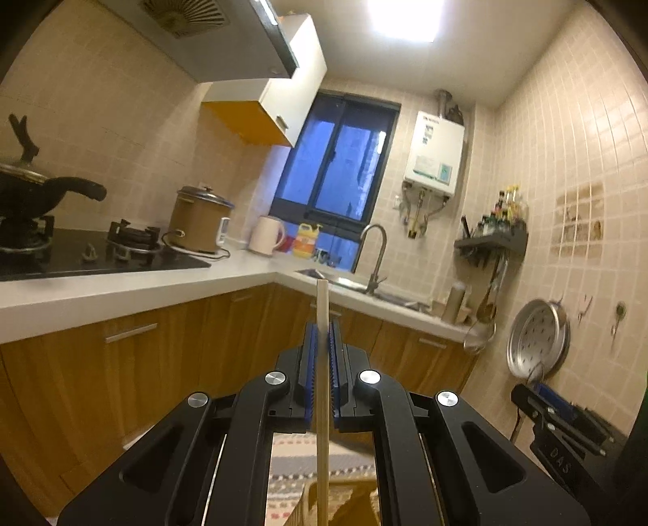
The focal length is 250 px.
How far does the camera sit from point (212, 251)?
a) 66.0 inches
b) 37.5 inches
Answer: b
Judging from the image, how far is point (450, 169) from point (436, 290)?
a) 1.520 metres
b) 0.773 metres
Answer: b
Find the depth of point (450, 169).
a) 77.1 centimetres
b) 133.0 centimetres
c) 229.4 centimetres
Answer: b
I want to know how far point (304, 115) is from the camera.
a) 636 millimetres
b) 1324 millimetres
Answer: b
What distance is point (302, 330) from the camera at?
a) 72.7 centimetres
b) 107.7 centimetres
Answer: b
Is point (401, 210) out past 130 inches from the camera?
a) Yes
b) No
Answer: b
